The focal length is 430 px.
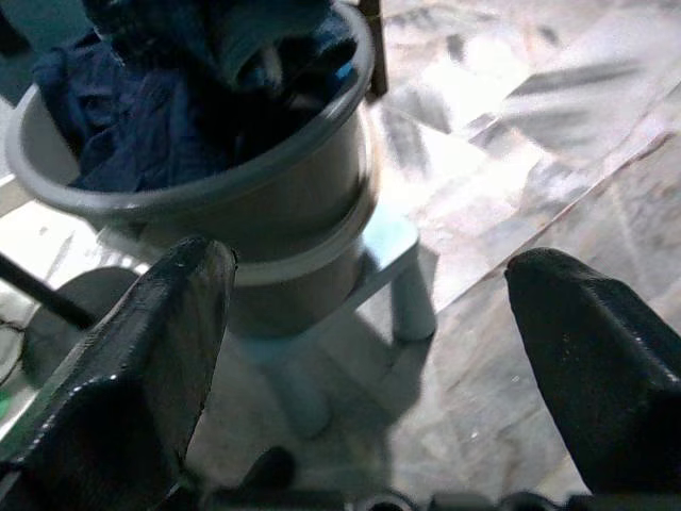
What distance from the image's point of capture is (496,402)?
0.729 metres

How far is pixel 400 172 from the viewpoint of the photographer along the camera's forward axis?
1049 millimetres

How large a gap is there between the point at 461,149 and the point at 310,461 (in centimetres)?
77.4

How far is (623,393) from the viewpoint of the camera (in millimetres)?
65

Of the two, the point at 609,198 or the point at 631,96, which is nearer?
the point at 609,198

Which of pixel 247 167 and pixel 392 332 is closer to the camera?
pixel 247 167

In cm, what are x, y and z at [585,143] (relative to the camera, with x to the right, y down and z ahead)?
(57.8, -25.6, 101.4)

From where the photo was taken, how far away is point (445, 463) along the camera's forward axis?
2.278ft

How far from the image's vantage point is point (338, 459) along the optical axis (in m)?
0.727

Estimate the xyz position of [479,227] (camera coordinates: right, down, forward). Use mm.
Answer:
(298, -52, 927)

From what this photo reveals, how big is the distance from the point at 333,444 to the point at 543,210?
0.642 m

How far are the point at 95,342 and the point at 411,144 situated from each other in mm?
1099

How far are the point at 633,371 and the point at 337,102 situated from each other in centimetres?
30.0

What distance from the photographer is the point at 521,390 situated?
73.4 cm

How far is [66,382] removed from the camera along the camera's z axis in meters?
0.058

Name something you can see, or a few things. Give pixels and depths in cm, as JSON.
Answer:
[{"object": "basket", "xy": [245, 191], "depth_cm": 29.0}]

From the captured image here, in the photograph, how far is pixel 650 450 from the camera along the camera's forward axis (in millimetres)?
63

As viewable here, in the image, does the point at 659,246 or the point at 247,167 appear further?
the point at 659,246
